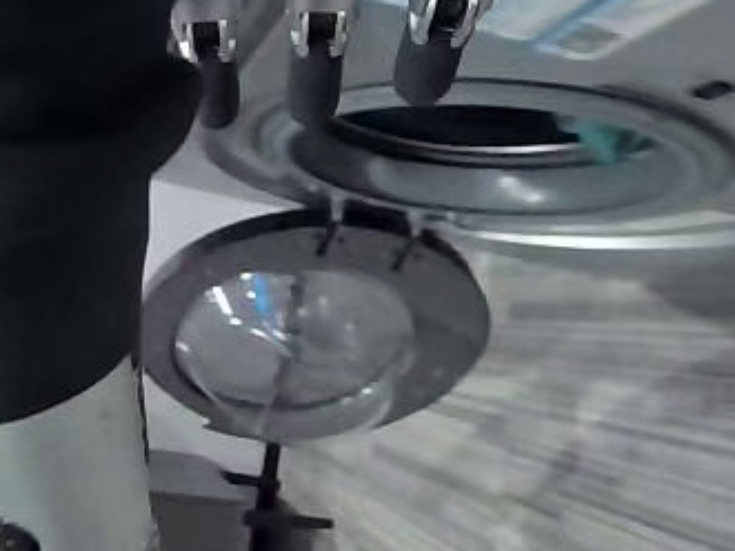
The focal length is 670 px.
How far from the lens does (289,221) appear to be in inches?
26.97

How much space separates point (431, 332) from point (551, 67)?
0.489 meters

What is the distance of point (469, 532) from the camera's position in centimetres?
119.4

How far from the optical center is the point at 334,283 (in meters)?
0.761

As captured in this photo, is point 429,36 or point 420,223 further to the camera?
point 420,223

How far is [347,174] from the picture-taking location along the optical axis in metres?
0.637

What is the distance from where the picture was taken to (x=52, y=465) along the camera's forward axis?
0.244ft

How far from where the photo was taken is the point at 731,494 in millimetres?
827

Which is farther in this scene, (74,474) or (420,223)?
(420,223)

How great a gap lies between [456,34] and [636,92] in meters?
0.263

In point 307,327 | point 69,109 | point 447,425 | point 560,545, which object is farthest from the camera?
point 447,425

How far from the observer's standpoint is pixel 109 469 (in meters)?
0.082

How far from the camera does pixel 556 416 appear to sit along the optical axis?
41.80 inches

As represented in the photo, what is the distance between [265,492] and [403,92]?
1.898 m

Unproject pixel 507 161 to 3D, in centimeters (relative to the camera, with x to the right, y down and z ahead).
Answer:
(12.3, -10.4, 63.9)

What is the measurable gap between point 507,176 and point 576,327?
18.32 inches

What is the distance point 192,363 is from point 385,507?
74.6 cm

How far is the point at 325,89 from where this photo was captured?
7.45 inches

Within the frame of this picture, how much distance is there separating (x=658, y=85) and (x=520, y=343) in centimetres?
79.1

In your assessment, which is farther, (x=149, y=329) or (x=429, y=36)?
(x=149, y=329)

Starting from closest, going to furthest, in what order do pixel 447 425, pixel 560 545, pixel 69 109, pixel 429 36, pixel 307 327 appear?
pixel 69 109 → pixel 429 36 → pixel 307 327 → pixel 560 545 → pixel 447 425

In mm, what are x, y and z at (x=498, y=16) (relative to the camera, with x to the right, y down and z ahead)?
(59, -120, 324)

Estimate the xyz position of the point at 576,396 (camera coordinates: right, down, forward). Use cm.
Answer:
(28.6, 16.9, 103.7)
